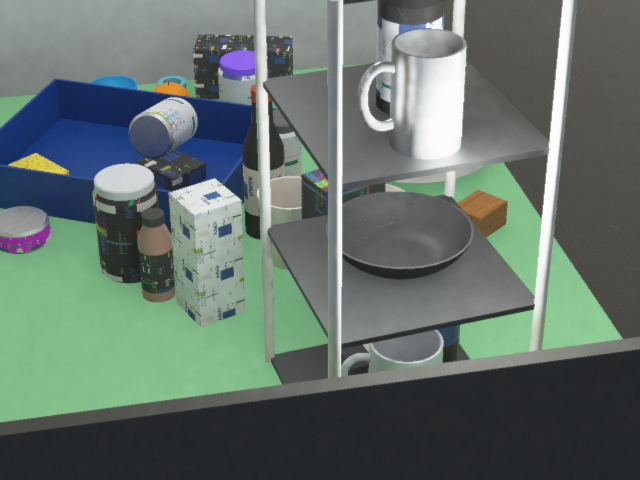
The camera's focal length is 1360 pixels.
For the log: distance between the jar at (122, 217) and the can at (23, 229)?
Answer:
0.20 metres
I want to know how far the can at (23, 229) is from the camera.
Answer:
1.95 metres
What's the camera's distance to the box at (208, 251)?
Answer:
1.75 metres
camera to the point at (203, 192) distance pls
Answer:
1.76 metres
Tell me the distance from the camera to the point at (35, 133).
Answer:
2.24 metres
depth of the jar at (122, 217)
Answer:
1.83 metres
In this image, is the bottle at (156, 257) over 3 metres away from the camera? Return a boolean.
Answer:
false
